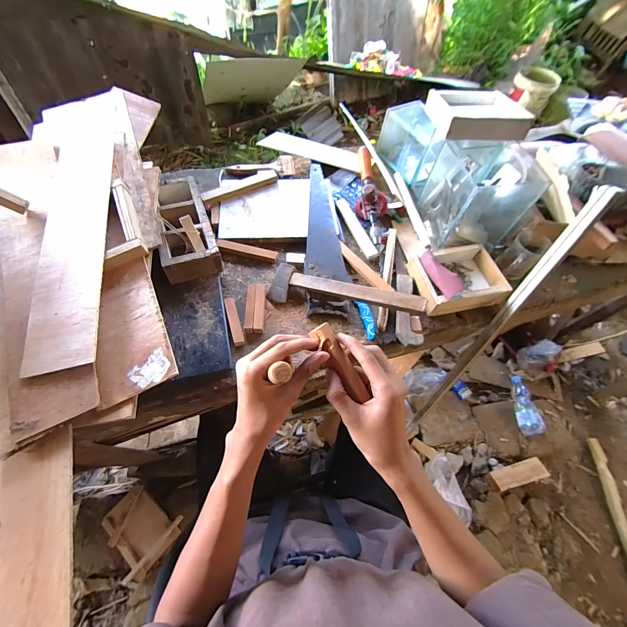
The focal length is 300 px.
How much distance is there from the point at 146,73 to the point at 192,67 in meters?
0.315

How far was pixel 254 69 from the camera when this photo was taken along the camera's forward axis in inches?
72.36

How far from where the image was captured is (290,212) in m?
0.719

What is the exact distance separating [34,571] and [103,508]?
78.8cm

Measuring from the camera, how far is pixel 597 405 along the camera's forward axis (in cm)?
140.3

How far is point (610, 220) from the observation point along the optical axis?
713mm

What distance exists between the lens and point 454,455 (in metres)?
1.215

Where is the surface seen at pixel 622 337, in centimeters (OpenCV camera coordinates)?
(166.6, 12.4, 167.3)

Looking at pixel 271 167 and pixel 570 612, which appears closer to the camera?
pixel 570 612

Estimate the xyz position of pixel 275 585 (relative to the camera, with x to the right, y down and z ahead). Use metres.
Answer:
(-0.043, 0.296, 0.335)

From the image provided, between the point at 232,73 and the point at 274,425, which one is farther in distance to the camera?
the point at 232,73

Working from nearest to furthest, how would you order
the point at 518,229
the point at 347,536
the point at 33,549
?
the point at 33,549, the point at 347,536, the point at 518,229

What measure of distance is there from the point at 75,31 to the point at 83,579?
8.354 ft

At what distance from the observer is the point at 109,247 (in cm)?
51.5

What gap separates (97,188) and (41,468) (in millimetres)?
485

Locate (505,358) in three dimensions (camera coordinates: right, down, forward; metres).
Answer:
(0.894, 0.203, 1.427)

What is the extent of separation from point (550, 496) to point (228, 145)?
109.53 inches

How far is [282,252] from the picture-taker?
0.681 metres

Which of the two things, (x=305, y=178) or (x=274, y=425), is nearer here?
(x=274, y=425)

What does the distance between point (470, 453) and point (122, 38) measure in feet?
9.061

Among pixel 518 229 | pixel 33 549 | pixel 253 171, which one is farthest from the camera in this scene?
pixel 253 171

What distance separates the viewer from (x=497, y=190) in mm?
666

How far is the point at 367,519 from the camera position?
1.876ft
